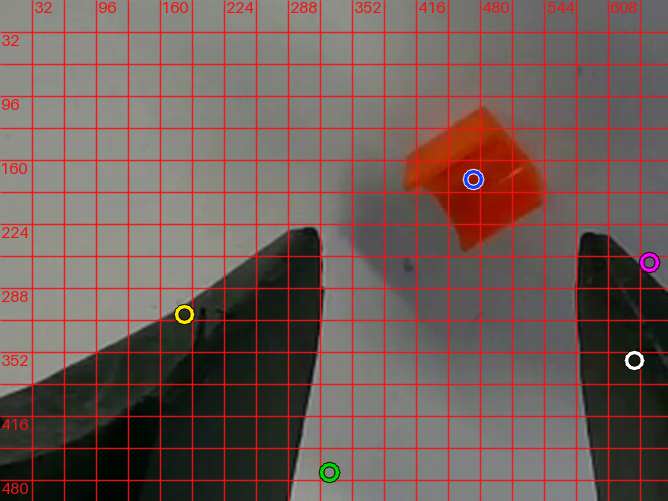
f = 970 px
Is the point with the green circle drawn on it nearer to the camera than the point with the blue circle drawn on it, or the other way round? The point with the blue circle drawn on it.
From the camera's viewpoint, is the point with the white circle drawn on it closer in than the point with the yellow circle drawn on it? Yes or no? Yes.
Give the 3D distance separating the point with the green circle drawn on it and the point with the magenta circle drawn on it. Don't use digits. Eight centimetres.
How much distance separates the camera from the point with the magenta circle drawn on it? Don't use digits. Sixteen centimetres.
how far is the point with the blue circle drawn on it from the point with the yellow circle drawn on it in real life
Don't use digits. Six centimetres.
